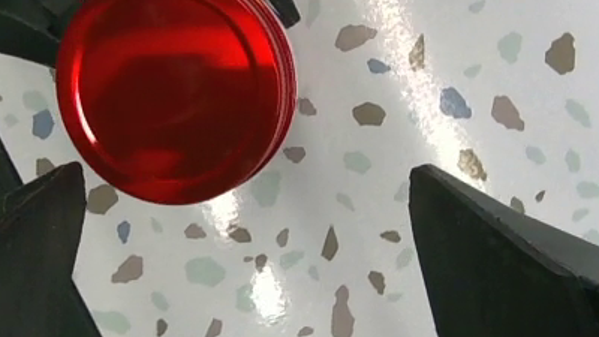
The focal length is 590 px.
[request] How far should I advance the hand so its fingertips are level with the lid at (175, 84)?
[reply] Roughly 20 mm ahead of the tips.
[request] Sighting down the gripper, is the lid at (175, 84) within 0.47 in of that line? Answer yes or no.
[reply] no
